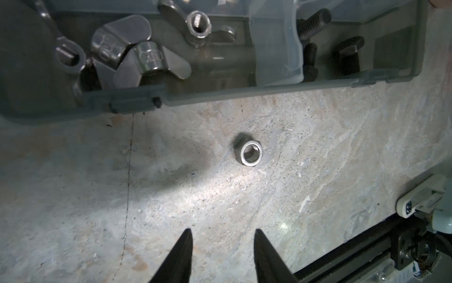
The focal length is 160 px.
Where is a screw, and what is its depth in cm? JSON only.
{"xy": [314, 25], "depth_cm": 12.8}
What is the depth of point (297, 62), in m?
0.097
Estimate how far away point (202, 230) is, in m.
0.157
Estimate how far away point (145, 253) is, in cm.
14.4
